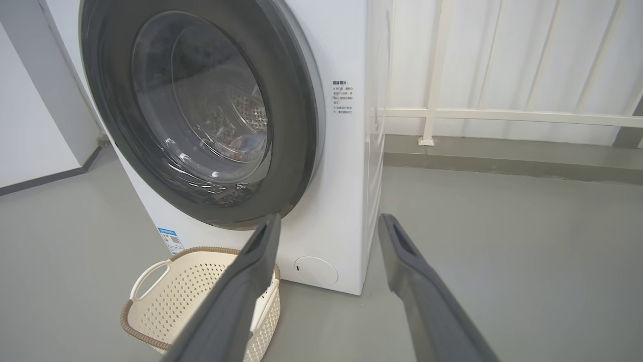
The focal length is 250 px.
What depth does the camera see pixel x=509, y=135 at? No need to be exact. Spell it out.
one hundred fifteen centimetres
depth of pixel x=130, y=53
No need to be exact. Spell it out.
forty-two centimetres
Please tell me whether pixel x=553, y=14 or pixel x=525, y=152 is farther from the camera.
pixel x=525, y=152
